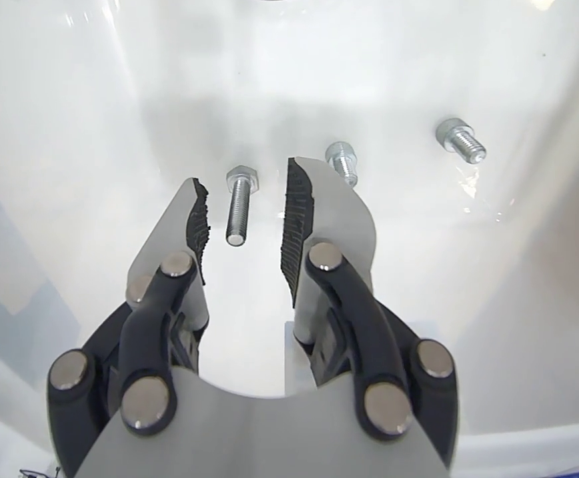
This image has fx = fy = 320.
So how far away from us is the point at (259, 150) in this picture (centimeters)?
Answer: 13 cm.
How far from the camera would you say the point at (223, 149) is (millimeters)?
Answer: 134 mm.
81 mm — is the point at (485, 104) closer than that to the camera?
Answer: No.
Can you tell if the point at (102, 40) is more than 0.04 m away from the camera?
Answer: Yes.
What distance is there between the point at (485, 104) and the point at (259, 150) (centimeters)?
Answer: 9 cm.
